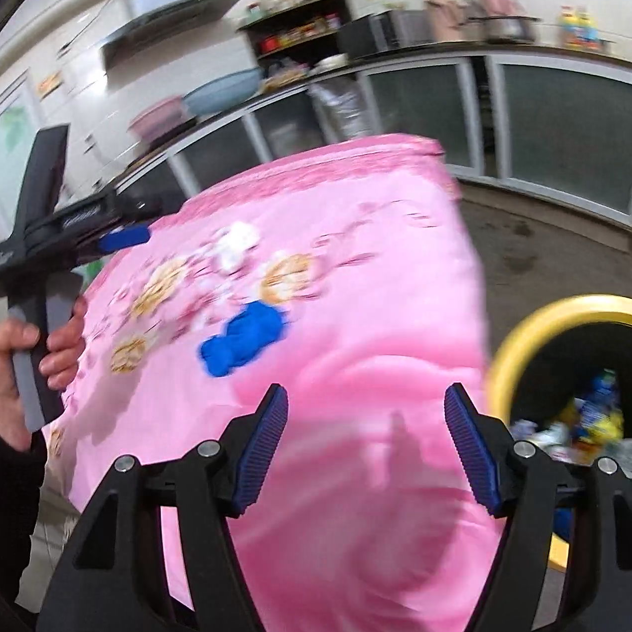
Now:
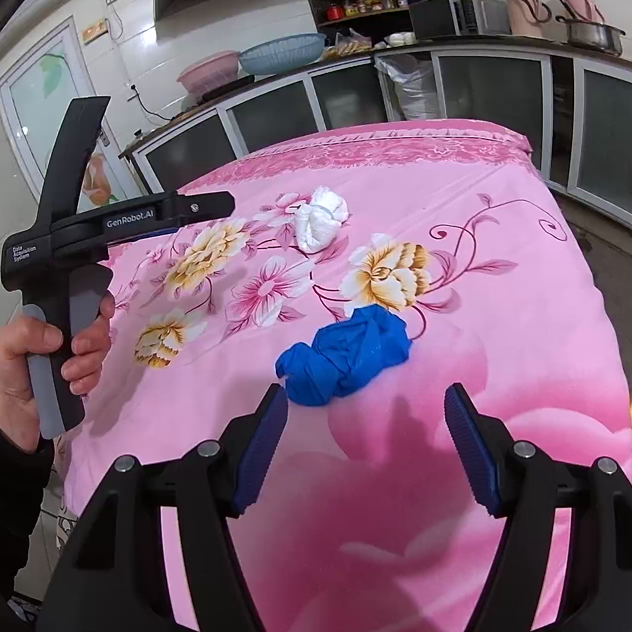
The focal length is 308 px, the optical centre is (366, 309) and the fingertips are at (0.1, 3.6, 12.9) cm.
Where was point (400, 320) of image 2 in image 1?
[277, 310]
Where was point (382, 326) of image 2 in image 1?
[258, 315]
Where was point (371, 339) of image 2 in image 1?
[251, 324]
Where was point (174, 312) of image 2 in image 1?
[137, 333]
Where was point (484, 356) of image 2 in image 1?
[339, 326]
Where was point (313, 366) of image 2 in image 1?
[220, 349]
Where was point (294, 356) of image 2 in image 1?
[210, 345]
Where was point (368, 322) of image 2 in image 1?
[250, 312]
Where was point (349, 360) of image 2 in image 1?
[239, 340]
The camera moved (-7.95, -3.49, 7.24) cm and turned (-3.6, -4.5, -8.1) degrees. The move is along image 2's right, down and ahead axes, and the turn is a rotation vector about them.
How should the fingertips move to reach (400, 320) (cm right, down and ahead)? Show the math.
Same point in image 1: (277, 310)
Lens distortion: small
Corrected for the turn = (277, 310) rotated by (3.6, 4.5, 8.1) degrees = (304, 280)
Parallax in x = 304 - 400 = -96 px
Pixels from centre = 304 - 366 = -62 px
Depth = (focal length · move right - pixels from centre · move ahead) / parallax = (308 · (-7.95) - (-62) · 7.24) / (-96) = (-2448.6 - (-448.88)) / (-96) = -1999.72 / (-96) = 20.8 cm
Right of the camera = (x - centre x) · depth / focal length = (400 - 366) · 20.8 / 308 = 2.3 cm
Down from the camera = (y - centre y) · depth / focal length = (320 - 309) · 20.8 / 308 = 0.7 cm
Offset = (right, down, depth) - fingertips = (2.3, 0.7, 20.8) - (0.1, 3.6, 12.9) = (2.2, -2.9, 7.9) cm
If I closed now, would that point be between the fingertips? no
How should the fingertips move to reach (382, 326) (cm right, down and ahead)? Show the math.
Same point in image 1: (258, 315)
Lens distortion: small
Corrected for the turn = (258, 315) rotated by (3.6, 4.5, 8.1) degrees = (286, 283)
Parallax in x = 286 - 382 = -96 px
Pixels from centre = 286 - 366 = -80 px
Depth = (focal length · move right - pixels from centre · move ahead) / parallax = (308 · (-7.95) - (-80) · 7.24) / (-96) = (-2448.6 - (-579.2)) / (-96) = -1869.4 / (-96) = 19.5 cm
Right of the camera = (x - centre x) · depth / focal length = (382 - 366) · 19.5 / 308 = 1.0 cm
Down from the camera = (y - centre y) · depth / focal length = (326 - 309) · 19.5 / 308 = 1.1 cm
Offset = (right, down, depth) - fingertips = (1.0, 1.1, 19.5) - (0.1, 3.6, 12.9) = (0.9, -2.5, 6.6) cm
If I closed now, would that point be between the fingertips? no
